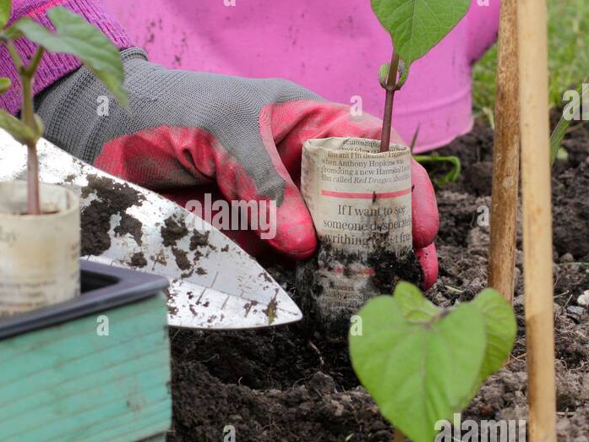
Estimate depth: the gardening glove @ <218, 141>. 805 millimeters
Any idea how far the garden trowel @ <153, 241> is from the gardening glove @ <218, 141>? 62 millimeters
